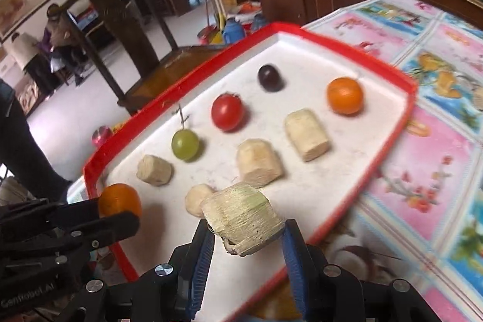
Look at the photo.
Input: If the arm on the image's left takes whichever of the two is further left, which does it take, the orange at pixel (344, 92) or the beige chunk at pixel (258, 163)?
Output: the beige chunk
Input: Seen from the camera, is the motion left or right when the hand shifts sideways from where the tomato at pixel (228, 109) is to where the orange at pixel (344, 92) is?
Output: right
